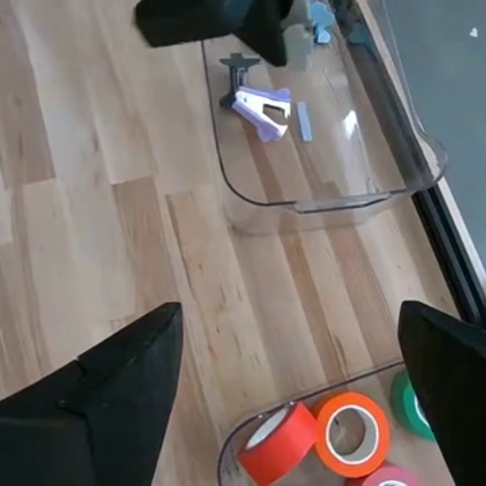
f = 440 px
The side-to-side move that centers the gripper on the green roll seen at <408, 413> is 11.2cm to the right.
In the gripper's forward direction, the gap from the tips to the green roll seen at <408, 413> measures 18.4cm.
Measured from the fingertips, the orange tape roll seen at <280, 443> is 22.5cm away.
On the wrist cam picture, the green roll seen at <408, 413> is away from where the fingers aim, vertically, by 19.6cm down.
